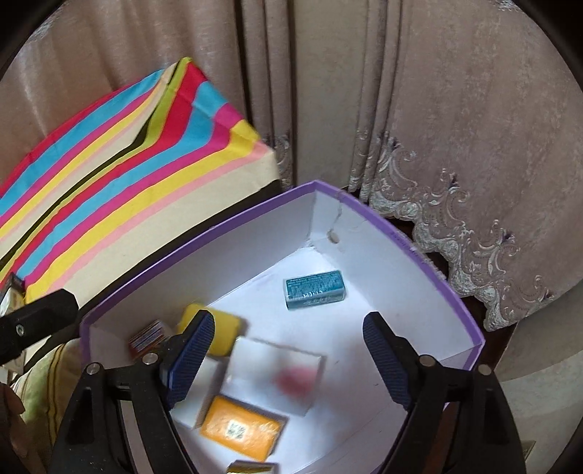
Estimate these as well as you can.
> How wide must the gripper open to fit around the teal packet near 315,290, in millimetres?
about 37 millimetres
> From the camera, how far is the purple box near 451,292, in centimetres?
about 15.6 centimetres
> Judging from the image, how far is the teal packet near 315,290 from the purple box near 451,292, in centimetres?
about 15.0 centimetres
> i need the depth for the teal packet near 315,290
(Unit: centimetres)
about 25.5 centimetres
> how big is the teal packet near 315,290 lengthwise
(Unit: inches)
about 2.8 inches
